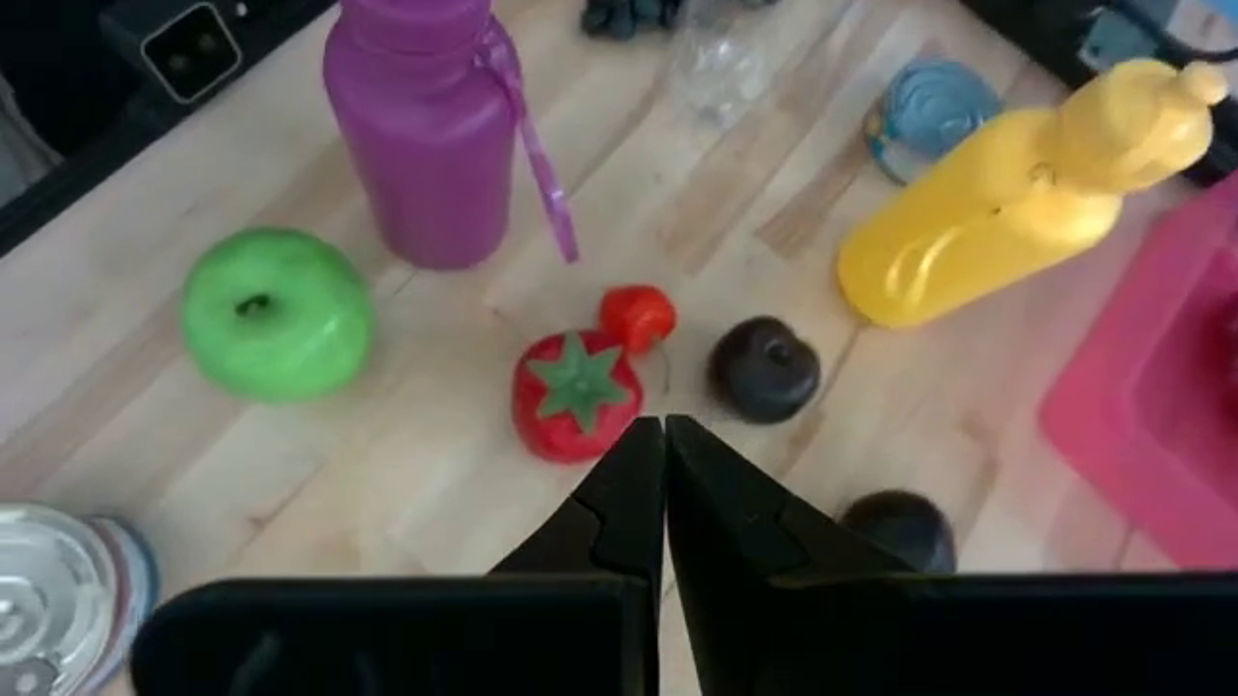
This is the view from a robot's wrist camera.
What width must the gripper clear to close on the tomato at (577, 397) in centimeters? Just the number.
6.0
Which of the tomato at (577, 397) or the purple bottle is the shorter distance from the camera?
purple bottle
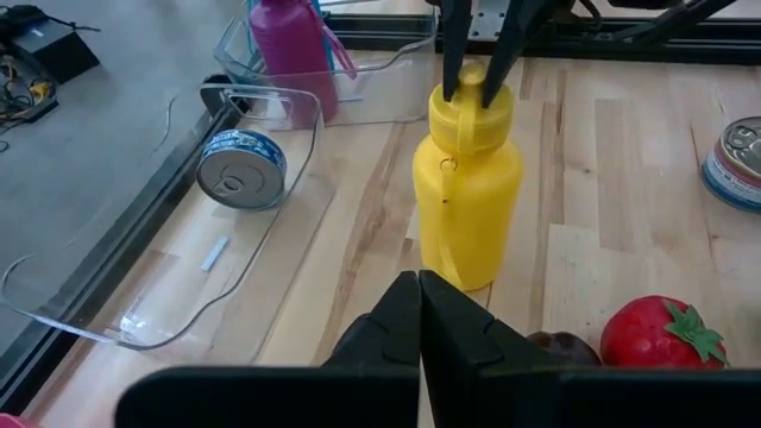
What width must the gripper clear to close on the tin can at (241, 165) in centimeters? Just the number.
8.1
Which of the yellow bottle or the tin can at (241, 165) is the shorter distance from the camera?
yellow bottle
